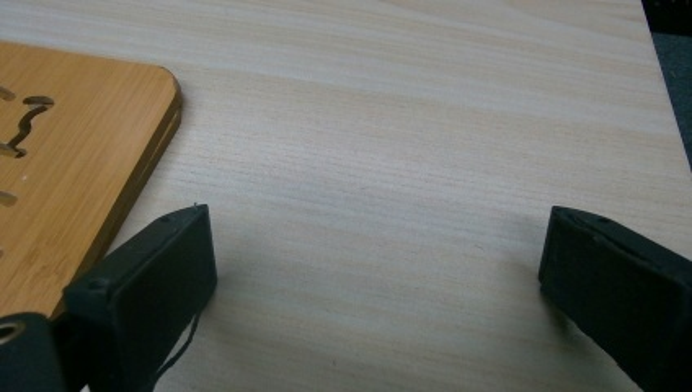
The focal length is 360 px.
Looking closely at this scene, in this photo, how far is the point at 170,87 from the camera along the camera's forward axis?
0.119 metres

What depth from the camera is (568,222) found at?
0.076 m

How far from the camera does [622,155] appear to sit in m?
0.118

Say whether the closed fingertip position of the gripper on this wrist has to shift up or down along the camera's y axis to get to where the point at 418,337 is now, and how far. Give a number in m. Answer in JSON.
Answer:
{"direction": "down", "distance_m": 0.030}

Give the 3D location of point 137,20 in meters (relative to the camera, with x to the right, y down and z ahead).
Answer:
(-0.087, -0.074, 0.148)

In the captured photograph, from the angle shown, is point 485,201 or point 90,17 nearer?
point 485,201

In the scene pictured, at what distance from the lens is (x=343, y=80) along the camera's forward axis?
133mm

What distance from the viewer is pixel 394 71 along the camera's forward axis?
0.444ft

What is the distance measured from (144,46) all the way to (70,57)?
0.084ft

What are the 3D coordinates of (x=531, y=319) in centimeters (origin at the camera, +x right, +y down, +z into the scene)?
(4.9, 3.3, 9.4)

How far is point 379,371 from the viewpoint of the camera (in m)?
0.088

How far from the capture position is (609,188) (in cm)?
11.2

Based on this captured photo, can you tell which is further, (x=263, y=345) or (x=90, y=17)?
(x=90, y=17)

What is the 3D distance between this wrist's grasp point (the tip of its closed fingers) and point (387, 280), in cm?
2.2

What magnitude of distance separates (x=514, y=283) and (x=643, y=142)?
7.3cm

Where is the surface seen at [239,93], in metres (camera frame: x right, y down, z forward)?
(-0.039, -0.037, 0.129)

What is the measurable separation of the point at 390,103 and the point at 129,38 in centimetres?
10.9

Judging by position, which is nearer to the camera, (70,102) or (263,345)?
(263,345)

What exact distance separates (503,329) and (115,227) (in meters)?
0.111

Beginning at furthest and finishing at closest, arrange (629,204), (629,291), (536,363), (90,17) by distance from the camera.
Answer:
(90,17) → (629,204) → (536,363) → (629,291)

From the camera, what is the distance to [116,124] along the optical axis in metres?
0.112

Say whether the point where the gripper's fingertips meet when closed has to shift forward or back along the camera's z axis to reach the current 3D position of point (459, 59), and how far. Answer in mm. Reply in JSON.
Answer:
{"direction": "forward", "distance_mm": 26}

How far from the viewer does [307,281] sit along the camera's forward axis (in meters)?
0.098

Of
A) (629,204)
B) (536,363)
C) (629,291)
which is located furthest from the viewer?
(629,204)

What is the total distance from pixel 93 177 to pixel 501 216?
0.122 m

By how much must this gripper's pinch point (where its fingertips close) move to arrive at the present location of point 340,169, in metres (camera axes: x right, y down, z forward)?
(-0.010, -0.015, 0.003)

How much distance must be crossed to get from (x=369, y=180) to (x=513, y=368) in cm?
6.4
